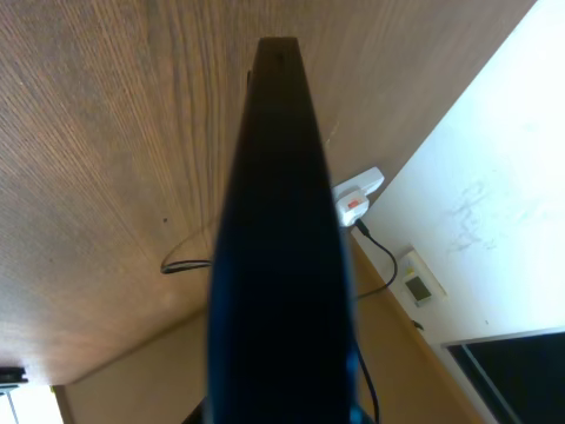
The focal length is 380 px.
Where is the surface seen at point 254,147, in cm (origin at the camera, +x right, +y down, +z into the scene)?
(-0.4, -1.0, 6.1)

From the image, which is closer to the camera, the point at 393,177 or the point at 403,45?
the point at 403,45

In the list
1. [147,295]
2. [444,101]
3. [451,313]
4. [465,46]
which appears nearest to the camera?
[465,46]

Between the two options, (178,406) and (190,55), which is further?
(178,406)

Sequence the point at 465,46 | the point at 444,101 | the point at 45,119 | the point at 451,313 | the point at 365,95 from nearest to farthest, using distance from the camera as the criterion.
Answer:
the point at 45,119 < the point at 365,95 < the point at 465,46 < the point at 444,101 < the point at 451,313

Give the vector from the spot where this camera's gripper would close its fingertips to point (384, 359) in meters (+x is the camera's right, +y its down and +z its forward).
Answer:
(0.262, 0.345, 0.880)

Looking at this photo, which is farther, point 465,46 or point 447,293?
point 447,293

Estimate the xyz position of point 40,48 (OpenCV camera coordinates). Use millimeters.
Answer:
(-111, -75, 174)

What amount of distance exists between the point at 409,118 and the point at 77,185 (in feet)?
1.391

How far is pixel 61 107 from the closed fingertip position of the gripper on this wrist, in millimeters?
188

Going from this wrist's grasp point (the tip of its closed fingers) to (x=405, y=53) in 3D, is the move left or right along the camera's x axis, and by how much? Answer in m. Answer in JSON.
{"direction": "right", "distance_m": 0.118}

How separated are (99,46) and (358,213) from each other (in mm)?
475

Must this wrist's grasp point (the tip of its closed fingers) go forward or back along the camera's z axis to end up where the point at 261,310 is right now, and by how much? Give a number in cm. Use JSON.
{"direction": "back", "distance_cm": 5.1}

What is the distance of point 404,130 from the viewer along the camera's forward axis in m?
0.559

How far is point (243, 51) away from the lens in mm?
245

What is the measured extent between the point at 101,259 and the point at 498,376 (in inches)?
38.30

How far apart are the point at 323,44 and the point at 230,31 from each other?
87mm

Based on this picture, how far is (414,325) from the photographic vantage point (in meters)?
1.018

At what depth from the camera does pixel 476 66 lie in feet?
1.620

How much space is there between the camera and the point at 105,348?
2.382 ft

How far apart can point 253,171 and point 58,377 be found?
2.890 feet

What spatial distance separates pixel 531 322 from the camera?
0.647 m

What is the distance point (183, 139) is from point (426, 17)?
0.232 meters

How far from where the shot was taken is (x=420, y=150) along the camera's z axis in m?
0.692

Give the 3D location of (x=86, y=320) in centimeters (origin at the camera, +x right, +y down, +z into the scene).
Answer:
(-27.4, 15.2, 53.2)

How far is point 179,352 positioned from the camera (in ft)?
3.012

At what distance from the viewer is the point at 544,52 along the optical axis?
43.4cm
